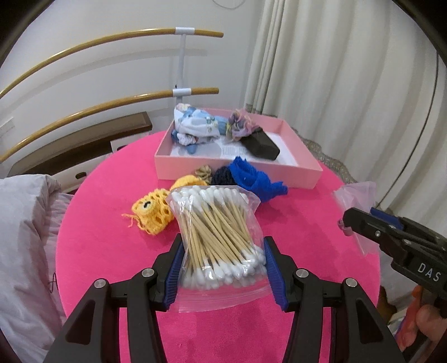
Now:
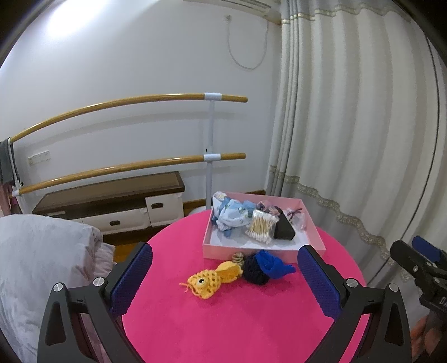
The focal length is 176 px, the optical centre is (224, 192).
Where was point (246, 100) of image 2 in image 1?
[221, 35]
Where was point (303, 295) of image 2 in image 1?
[300, 230]
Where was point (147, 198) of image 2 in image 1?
[112, 142]
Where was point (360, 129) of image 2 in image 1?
[348, 71]
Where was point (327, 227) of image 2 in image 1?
hidden
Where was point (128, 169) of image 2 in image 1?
[91, 112]
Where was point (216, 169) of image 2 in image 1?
hidden
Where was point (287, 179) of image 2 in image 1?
hidden
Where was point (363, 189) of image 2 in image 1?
[349, 132]
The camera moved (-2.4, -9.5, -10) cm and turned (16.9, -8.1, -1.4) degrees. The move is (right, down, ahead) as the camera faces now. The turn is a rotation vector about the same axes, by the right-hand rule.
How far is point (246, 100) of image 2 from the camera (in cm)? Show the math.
In image 1: (221, 35)
Lens distortion: too large to triangulate
Depth ≈ 126.0 cm
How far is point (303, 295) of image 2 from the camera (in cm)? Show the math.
In image 1: (300, 230)
Lens distortion: too large to triangulate
Depth ≈ 29.9 cm
